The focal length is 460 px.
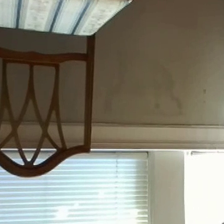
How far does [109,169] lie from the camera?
1.747 metres

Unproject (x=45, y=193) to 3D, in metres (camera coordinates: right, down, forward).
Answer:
(-0.232, 0.296, 1.722)

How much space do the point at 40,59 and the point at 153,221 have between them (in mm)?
698

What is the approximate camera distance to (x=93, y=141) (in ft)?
5.545

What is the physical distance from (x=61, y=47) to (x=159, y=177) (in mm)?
578

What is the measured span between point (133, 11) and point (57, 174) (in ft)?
2.177

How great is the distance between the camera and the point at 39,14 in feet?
4.641

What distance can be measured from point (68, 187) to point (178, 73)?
1.940 ft

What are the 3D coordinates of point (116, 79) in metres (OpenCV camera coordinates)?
(0.020, -0.119, 1.722)

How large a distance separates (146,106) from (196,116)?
7.69 inches

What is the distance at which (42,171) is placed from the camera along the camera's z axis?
1600 mm

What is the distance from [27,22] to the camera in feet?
4.889

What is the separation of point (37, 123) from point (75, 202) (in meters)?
0.325

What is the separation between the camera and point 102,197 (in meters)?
1.736

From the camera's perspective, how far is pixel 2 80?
1621 mm

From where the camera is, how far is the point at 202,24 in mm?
1797

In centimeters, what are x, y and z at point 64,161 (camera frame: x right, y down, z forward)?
(-16.5, 18.1, 173.5)

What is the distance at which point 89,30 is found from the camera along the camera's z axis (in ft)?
5.008
